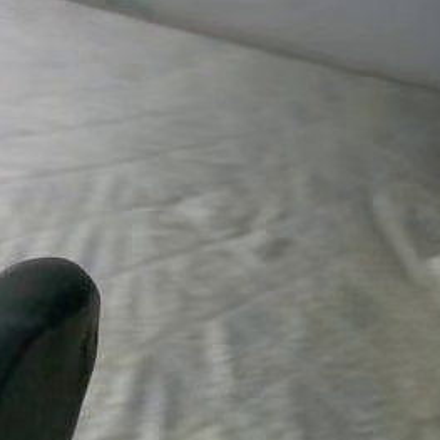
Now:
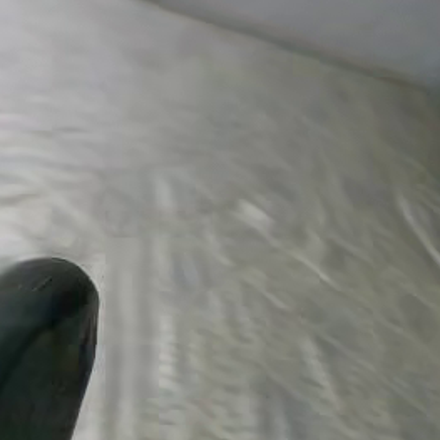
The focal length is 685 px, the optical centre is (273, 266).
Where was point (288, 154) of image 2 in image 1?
[254, 153]
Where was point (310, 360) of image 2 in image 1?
[212, 345]
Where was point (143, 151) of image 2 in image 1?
[92, 151]
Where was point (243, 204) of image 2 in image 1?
[186, 199]
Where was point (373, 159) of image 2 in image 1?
[353, 157]
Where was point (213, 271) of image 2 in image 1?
[130, 260]
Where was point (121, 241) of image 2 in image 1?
[38, 232]
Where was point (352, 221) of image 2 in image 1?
[307, 215]
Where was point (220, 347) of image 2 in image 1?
[112, 329]
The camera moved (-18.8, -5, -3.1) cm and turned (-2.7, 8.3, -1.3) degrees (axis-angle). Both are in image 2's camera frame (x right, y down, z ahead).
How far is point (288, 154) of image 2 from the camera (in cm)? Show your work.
Match in image 1: (254, 153)
Lens distortion: small
Corrected for the turn = (254, 153) rotated by (2.7, -8.3, 1.3) degrees = (156, 116)
Disparity in x = 156 - 288 = -132 px
Pixels from centre = 156 - 273 = -117 px
Depth = (focal length × move right - pixels from centre × move ahead) / disparity = (685 × (-18.8) - (-117) × (-3.1)) / (-132) = (-12878 - 362.7) / (-132) = -13240.7 / (-132) = 100.3 cm
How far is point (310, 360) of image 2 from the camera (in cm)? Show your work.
Match in image 1: (212, 345)
Lens distortion: small
Corrected for the turn = (212, 345) rotated by (2.7, -8.3, 1.3) degrees = (109, 311)
Disparity in x = 109 - 310 = -201 px
Pixels from centre = 109 - 273 = -164 px
Depth = (focal length × move right - pixels from centre × move ahead) / disparity = (685 × (-18.8) - (-164) × (-3.1)) / (-201) = (-12878 - 508.4) / (-201) = -13386.4 / (-201) = 66.6 cm
